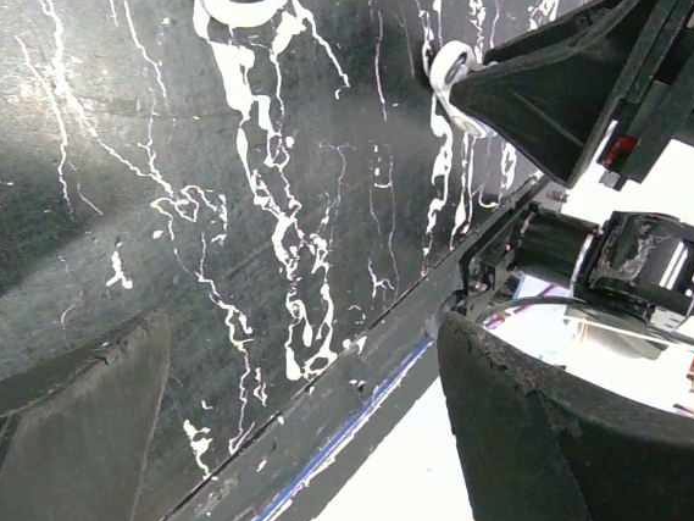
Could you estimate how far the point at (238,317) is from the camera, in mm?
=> 240 mm
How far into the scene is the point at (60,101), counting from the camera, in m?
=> 0.147 m
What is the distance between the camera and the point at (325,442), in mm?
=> 347 mm
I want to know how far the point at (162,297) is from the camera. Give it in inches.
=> 7.9 in
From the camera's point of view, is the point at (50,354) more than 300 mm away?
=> No
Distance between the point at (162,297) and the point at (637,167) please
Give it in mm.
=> 202 mm
